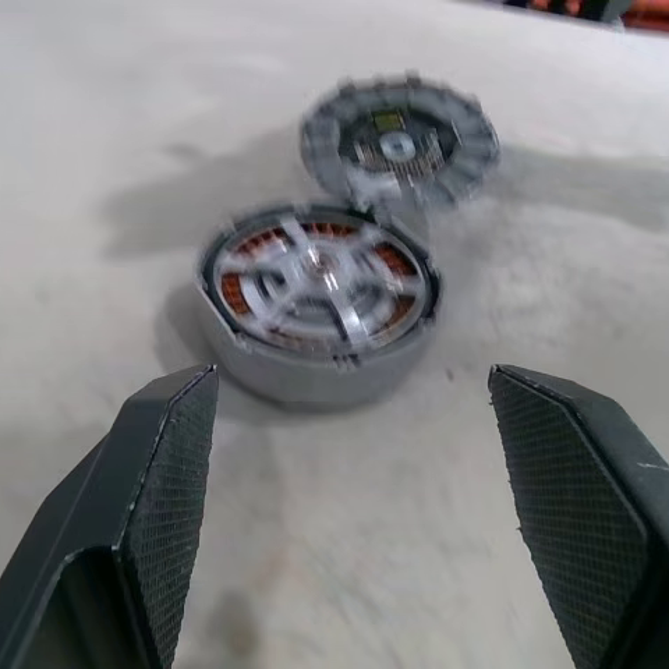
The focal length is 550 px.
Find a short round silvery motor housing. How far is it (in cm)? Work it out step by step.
Pixel: (319, 293)
Edges: (202, 307), (436, 307)
Apparent span = 436 - 202 = 234 px
Physical span ≈ 8.2 cm
Depth = focal length × physical span / apparent span = 550 × 8.2 / 234 = 19.3 cm
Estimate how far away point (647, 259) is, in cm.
28.1
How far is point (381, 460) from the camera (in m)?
0.19
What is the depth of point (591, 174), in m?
0.34
